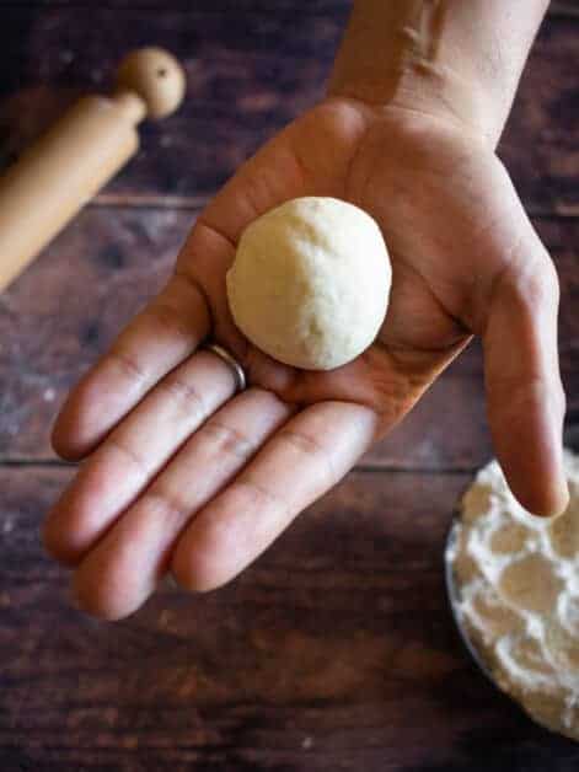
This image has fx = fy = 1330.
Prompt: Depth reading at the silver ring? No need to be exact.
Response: approximately 415 mm

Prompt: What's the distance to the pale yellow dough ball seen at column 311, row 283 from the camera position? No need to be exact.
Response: approximately 400 mm

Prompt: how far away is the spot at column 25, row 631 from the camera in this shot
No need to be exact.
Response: approximately 460 mm

